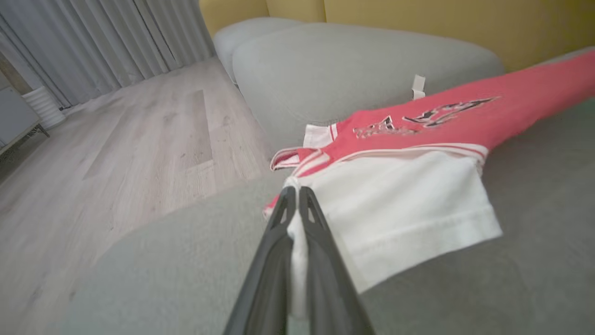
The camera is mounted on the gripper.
- Quick one: how much further out is pixel x=116, y=79 than pixel x=233, y=165? (Unit: m)
- 1.76 meters
- Work out how far the floor @ x=116, y=153 is from the camera's viewpoint. (Unit: m)
- 1.35 meters
- What's the range from the camera to the curtains @ x=116, y=42? (Unit: m)
- 2.56 meters
- Estimate how far from the lens pixel x=300, y=30 is. (Unit: m)
- 1.06 meters
- is pixel x=109, y=150 further away than 0.6 meters from cam
(yes/no)
- yes
- Determine whether pixel x=445, y=286 or pixel x=80, y=69 is closer to the camera.
- pixel x=445, y=286
